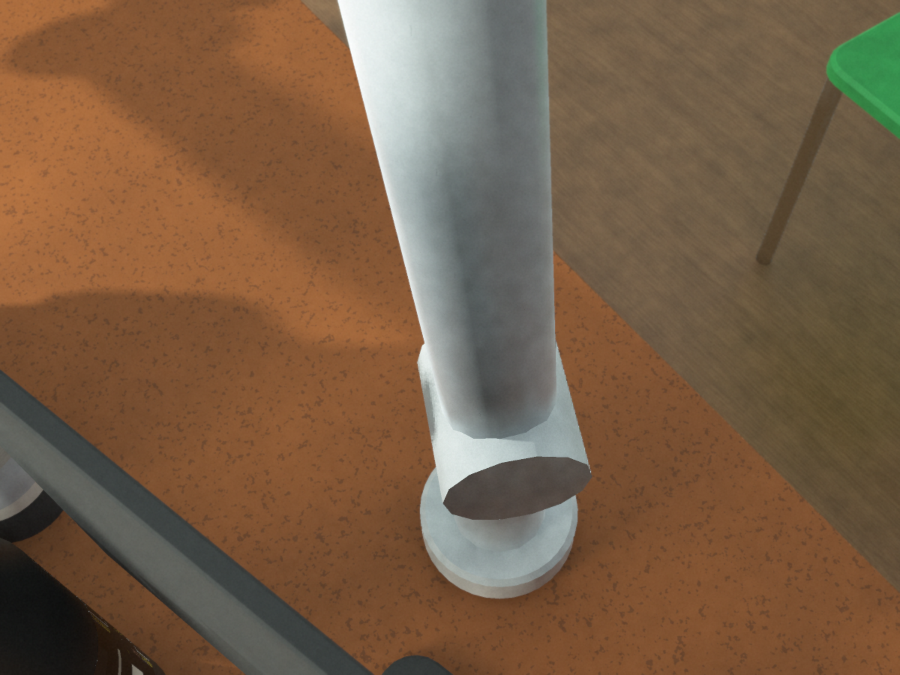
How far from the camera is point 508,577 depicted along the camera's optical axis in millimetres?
675

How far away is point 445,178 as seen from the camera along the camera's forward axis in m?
0.34

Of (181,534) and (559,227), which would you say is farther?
(559,227)

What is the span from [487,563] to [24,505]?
0.33 metres

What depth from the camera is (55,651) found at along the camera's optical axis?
486mm

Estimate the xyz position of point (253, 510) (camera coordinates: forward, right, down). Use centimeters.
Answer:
(74.2, -14.6, 12.8)

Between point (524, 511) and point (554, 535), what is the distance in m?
0.11

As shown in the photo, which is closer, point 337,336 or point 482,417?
point 482,417

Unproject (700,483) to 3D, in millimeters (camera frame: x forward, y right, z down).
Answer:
(743, 186, 108)

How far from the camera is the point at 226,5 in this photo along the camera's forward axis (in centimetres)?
102.7

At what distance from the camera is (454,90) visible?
0.31 metres

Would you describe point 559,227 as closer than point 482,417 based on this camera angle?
No

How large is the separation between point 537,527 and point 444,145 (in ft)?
1.33

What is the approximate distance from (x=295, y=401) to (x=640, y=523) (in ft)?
0.92

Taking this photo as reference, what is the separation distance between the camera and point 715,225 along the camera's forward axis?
179.5cm

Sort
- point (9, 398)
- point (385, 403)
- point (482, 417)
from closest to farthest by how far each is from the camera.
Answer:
point (9, 398), point (482, 417), point (385, 403)

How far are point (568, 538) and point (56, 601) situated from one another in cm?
33.9

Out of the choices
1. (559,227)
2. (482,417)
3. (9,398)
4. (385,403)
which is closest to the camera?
(9,398)

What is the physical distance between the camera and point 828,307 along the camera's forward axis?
1699 mm

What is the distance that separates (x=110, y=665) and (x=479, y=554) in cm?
24.7

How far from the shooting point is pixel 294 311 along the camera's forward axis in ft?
2.73

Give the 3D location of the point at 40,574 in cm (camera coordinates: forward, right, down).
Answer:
(48.4, -19.8, 11.5)

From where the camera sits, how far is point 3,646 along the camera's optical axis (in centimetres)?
45.1
